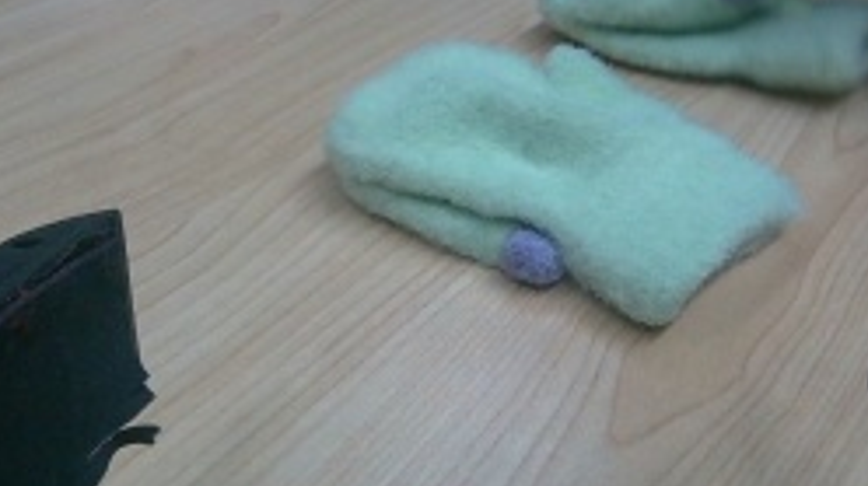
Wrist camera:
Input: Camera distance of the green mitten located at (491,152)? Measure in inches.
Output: Depth: 7.8 in.
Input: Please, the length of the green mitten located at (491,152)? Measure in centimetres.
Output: close to 10.3 cm
